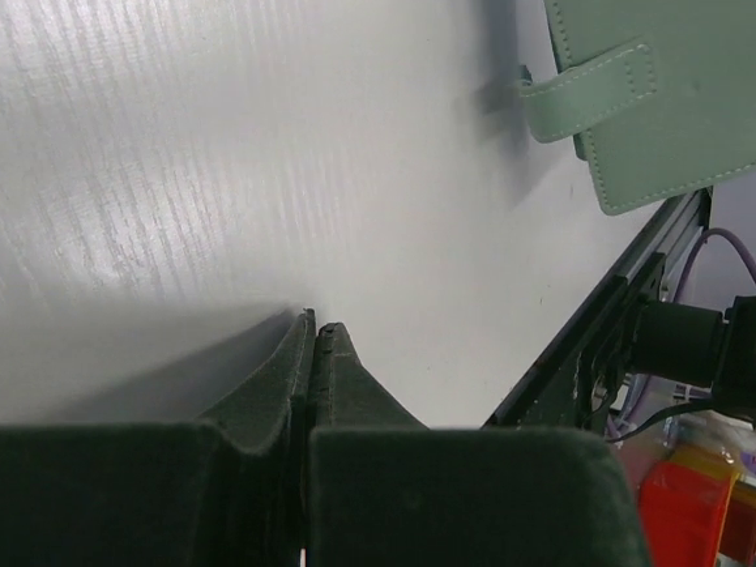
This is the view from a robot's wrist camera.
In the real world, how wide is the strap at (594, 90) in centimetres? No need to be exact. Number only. 2
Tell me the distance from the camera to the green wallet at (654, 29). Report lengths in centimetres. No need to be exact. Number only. 17
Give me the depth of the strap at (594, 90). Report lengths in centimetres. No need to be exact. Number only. 17
